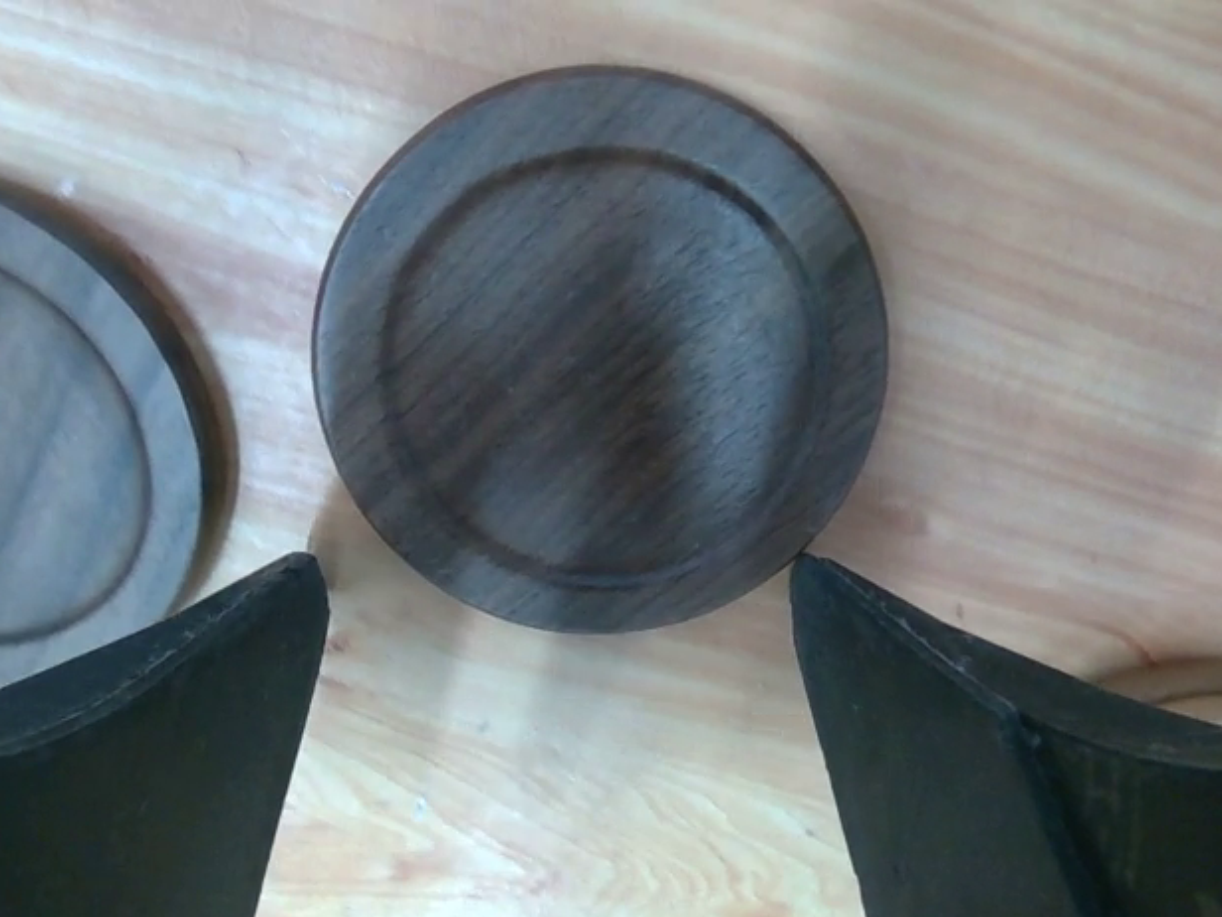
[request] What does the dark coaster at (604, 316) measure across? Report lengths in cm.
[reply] Around 8.9 centimeters, I'd say.
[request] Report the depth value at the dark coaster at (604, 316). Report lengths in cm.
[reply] I'd say 13.2 centimeters.
